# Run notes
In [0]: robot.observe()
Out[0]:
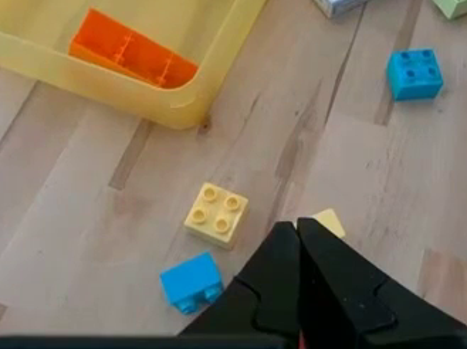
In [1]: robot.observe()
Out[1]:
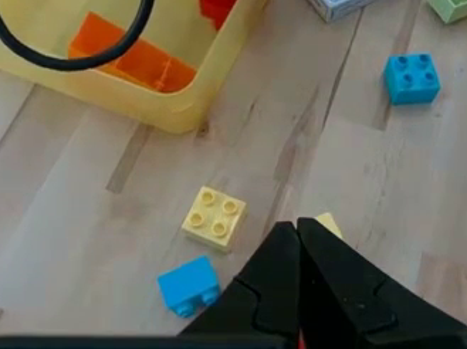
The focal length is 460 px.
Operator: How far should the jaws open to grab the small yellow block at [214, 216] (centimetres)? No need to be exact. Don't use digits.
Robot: Three centimetres.
